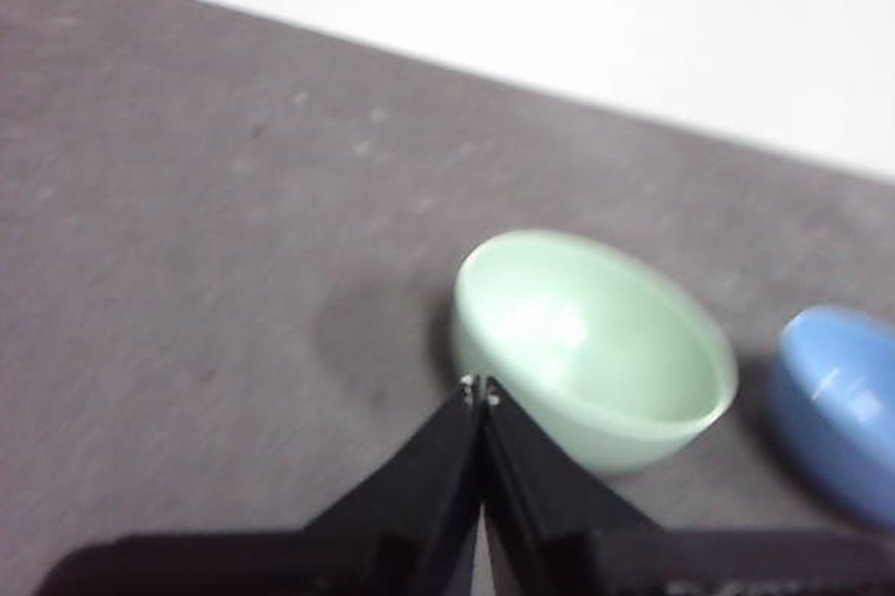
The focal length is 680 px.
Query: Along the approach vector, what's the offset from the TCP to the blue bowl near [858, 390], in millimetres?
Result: 257 millimetres
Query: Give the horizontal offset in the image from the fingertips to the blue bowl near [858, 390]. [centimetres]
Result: right: 23.5 centimetres
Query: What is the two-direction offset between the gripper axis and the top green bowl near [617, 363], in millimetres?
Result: right: 75 millimetres and down: 111 millimetres
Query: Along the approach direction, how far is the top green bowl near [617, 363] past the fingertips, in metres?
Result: 0.217 metres
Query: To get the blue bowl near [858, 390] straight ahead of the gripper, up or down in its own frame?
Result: down
